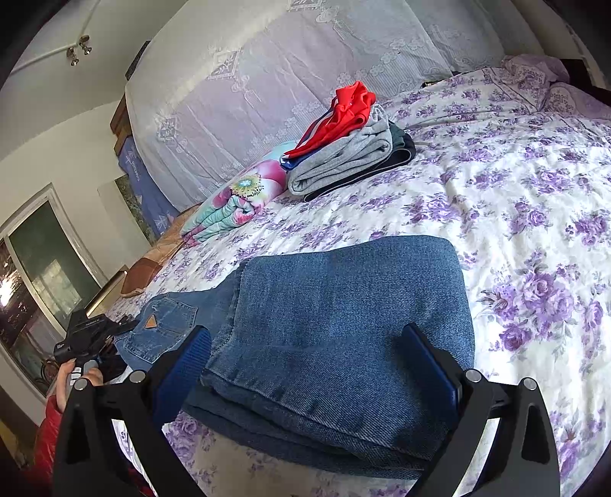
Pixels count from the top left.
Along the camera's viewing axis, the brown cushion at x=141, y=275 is 725 millimetres out.
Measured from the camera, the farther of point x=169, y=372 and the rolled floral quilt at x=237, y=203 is the rolled floral quilt at x=237, y=203.
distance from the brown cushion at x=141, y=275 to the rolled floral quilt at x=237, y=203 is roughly 505 millimetres
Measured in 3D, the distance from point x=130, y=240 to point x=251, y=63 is 1568 millimetres.
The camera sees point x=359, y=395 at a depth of 92 millimetres.
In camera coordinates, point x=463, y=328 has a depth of 95 millimetres.
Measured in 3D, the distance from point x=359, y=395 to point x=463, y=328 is 61 millimetres.
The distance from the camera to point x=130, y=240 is 1481 millimetres.
